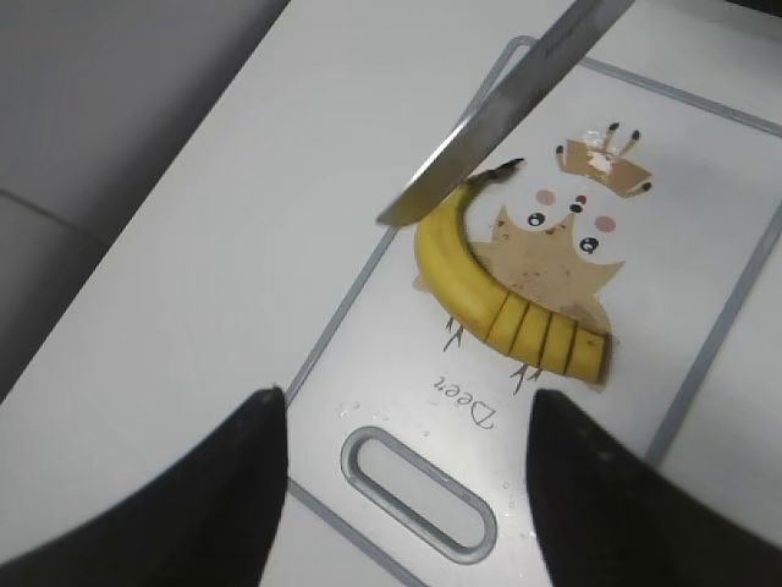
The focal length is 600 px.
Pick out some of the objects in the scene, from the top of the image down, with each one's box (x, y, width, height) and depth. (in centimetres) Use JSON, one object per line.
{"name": "white cutting board", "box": [290, 64, 492, 523], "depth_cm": 38.2}
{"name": "yellow banana", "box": [415, 159, 195, 224], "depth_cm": 36.6}

